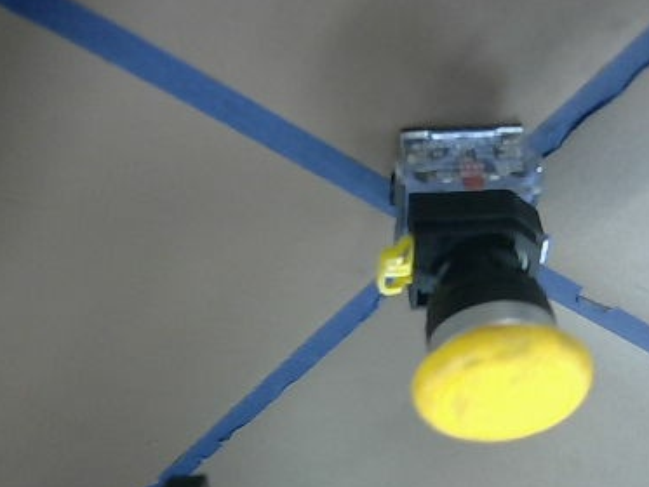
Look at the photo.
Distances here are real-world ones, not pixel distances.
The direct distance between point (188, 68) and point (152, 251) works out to 63 millimetres.
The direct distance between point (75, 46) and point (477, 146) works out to 98 millimetres.
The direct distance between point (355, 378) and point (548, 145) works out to 114 millimetres.
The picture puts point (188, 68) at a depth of 196 millimetres.
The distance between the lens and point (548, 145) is 212 millimetres.
